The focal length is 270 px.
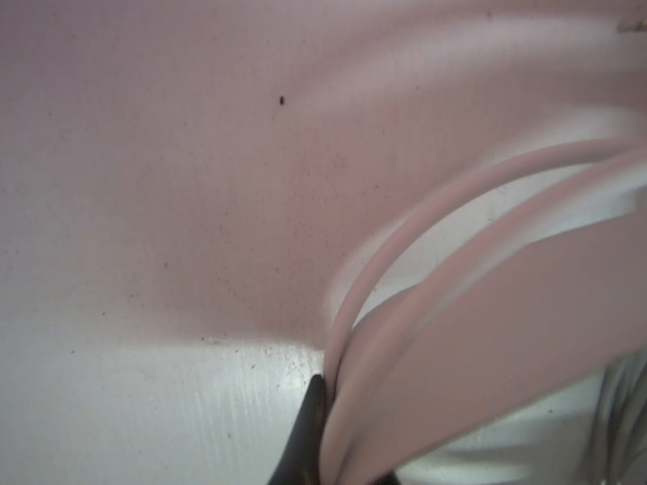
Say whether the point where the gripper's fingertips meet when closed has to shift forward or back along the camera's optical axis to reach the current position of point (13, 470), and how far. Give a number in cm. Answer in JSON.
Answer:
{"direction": "forward", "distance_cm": 2.0}

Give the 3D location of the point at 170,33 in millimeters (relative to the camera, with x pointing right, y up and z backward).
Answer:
(-47, 61, -85)

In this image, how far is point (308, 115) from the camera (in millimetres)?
91

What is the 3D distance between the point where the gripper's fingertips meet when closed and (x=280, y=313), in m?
0.032

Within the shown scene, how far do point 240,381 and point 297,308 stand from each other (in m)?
0.038

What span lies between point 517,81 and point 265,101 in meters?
0.086

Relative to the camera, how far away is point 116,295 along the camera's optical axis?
0.334ft

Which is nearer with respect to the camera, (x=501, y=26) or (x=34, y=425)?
(x=501, y=26)

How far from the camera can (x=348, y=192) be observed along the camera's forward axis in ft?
0.318

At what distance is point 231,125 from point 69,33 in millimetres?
53

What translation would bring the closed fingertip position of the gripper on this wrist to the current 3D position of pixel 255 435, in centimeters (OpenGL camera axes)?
(-3.1, -2.8, -2.4)

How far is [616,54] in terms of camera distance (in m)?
0.090

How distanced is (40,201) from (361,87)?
0.113 m

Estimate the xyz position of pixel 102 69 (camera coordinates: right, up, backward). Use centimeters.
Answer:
(-6.9, 5.1, -8.6)

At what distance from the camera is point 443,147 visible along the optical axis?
9.4 cm

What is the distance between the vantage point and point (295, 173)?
0.095m

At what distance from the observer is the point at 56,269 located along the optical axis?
99 mm

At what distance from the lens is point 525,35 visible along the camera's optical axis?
3.45 inches

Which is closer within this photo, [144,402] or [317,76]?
[317,76]

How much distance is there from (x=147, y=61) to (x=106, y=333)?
91 mm

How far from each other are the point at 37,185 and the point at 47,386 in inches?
2.82

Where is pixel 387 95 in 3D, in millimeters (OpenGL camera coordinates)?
(22, 46, -90)

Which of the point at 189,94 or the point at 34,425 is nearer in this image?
the point at 189,94

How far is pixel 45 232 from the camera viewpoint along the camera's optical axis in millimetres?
96

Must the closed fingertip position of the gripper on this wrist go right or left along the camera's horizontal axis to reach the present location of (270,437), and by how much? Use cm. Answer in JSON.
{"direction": "left", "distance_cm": 2.5}
